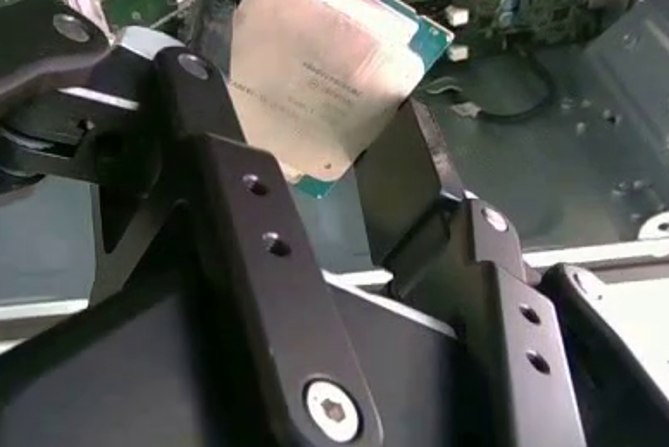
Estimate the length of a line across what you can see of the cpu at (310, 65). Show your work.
Real span ≈ 3.9 cm
Opposite edges: (234, 17), (391, 117)
Apparent span = √((391 - 234)² + (117 - 17)²) = 186 px
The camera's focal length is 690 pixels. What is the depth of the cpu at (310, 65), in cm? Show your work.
Distance = focal length × real span / apparent span = 690 × 3.9 / 186 = 14.5 cm
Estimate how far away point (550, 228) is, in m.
0.252
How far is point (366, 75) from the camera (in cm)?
14.1
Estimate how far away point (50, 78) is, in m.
0.095
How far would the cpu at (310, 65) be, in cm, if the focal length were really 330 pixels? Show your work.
Distance = focal length × real span / apparent span = 330 × 3.9 / 186 = 6.9 cm
